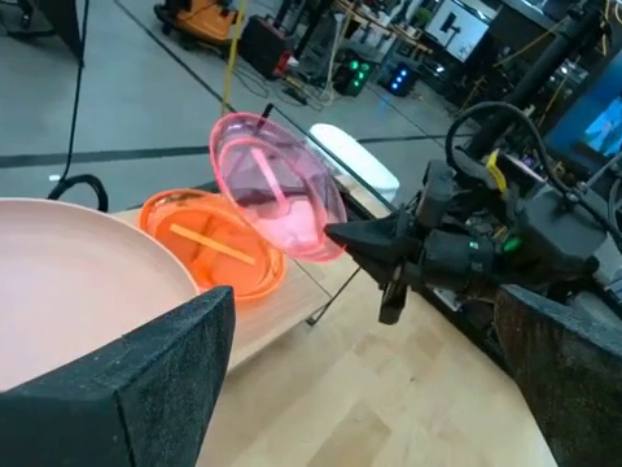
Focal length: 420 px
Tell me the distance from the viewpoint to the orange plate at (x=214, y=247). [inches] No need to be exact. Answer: It's roughly 18 inches from the lens.
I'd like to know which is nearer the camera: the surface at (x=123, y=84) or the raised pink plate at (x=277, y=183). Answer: The raised pink plate at (x=277, y=183) is closer.
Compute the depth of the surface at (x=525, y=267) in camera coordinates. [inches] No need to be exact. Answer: I'd say 14 inches.
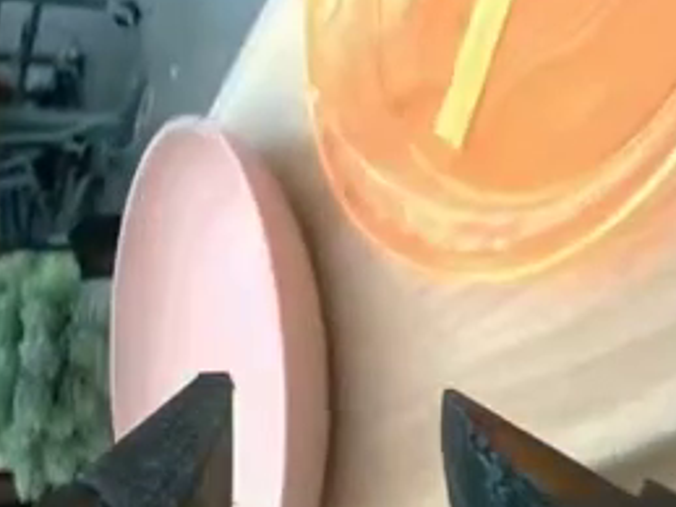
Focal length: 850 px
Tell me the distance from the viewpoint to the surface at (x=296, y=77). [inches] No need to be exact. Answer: It's roughly 12 inches from the lens.
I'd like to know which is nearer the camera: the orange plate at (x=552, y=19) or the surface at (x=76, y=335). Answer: The orange plate at (x=552, y=19) is closer.
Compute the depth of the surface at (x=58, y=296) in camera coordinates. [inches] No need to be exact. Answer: I'd say 19 inches.
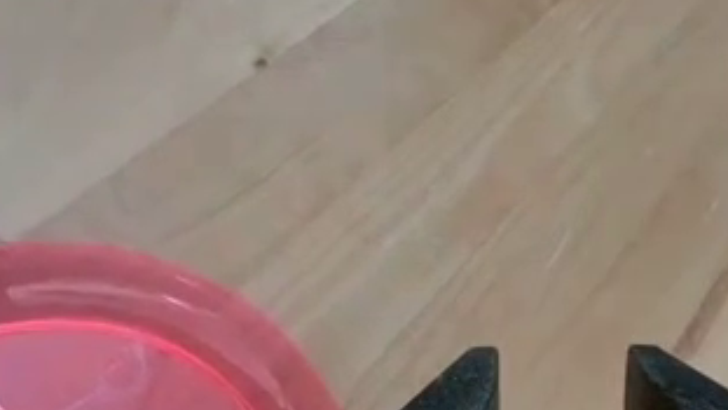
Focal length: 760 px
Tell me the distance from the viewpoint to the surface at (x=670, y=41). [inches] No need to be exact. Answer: It's roughly 13 inches from the lens.
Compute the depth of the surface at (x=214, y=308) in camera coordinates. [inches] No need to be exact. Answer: I'd say 9 inches.
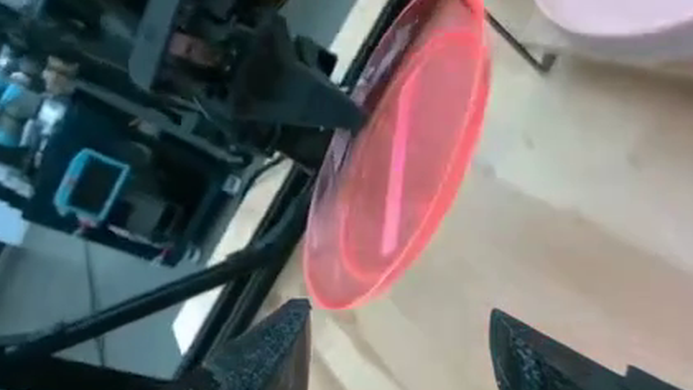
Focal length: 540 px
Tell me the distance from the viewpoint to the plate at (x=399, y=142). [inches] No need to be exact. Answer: It's roughly 11 inches from the lens.
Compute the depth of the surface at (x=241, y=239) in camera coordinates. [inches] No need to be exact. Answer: I'd say 29 inches.
